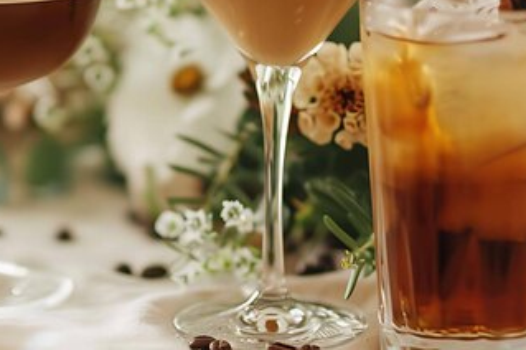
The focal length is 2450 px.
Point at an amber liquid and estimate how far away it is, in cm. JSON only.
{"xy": [470, 185], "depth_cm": 86.6}
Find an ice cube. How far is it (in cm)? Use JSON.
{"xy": [490, 98], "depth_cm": 85.8}
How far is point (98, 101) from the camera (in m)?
1.16
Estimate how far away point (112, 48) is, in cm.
114.3
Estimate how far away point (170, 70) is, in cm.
110.5
